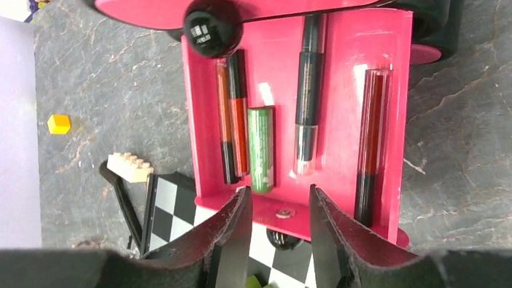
Suppose two grippers wait at opposite side edges of the image. Which one, left or right, has the longer reach to the black brush at <110, 176>? -> right
Were the black brush at <110, 176> exchanged with an item placed at the very middle of the picture, in which direction, right or left, would the item be carried? -> left
